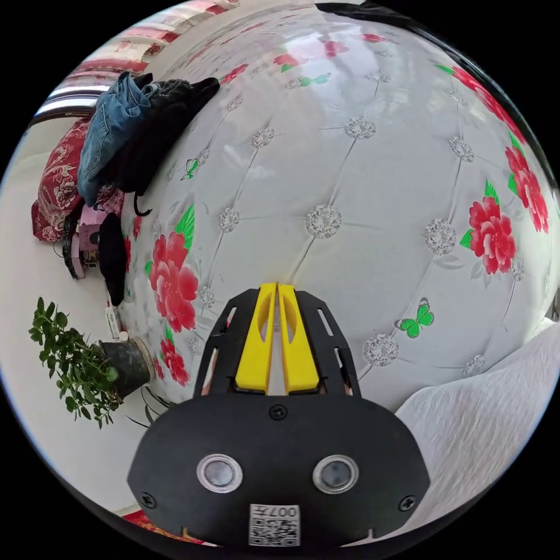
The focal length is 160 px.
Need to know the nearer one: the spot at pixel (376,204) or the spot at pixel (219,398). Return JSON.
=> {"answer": "spot at pixel (219,398)"}
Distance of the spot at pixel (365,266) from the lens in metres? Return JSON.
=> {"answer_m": 0.127}
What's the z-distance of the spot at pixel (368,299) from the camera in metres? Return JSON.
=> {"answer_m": 0.127}
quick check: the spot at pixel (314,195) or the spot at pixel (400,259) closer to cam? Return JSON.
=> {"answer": "spot at pixel (400,259)"}
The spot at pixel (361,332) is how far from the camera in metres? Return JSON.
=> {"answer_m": 0.131}
